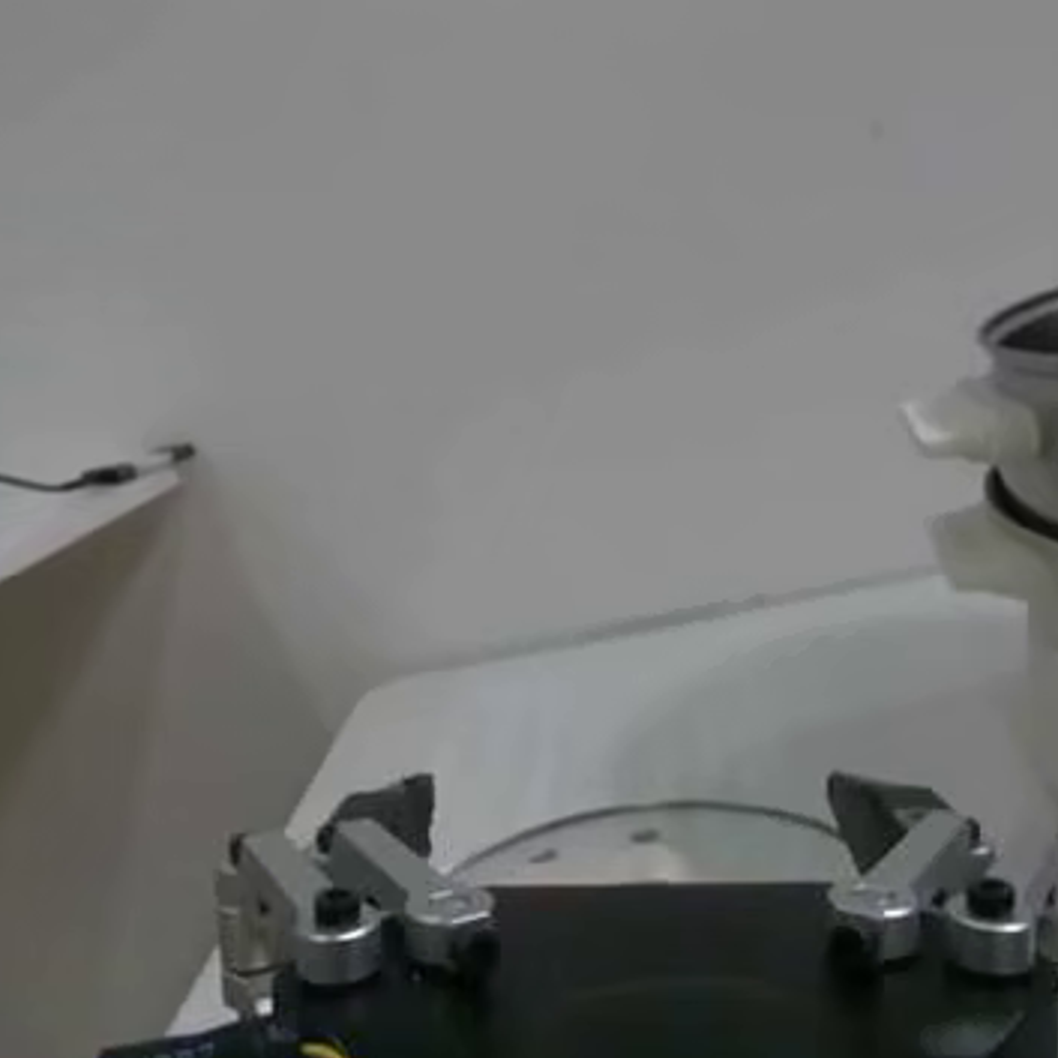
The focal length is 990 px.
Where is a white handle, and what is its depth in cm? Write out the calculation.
Pixel: (969, 424)
Endpoints: (913, 435), (1033, 411)
Size in the image = √((1033 − 913)² + (435 − 411)²) = 122 px
Physical size ≈ 4.5 cm
Distance from the camera = focal length × physical size ÷ size in the image = 990 × 4.5 ÷ 122 = 36.5 cm
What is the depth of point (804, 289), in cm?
69.3
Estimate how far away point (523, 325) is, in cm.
70.7
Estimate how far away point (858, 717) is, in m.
0.576
